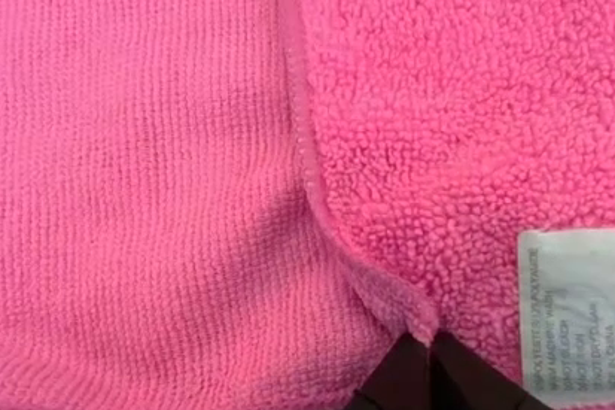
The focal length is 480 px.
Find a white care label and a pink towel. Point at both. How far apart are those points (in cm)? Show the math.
White care label: pixel (575, 348), depth: about 10.6 cm
Pink towel: pixel (228, 185), depth: about 11.7 cm
Offset across the image: about 8.8 cm
Depth offset = 11.7 - 10.6 = 1.1 cm
Total distance = sqrt(offset across the image^2 + depth offset^2) = sqrt(8.8^2 + 1.1^2) = 8.9 cm
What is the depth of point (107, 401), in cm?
10.7
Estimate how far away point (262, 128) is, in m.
0.12
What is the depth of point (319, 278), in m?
0.11
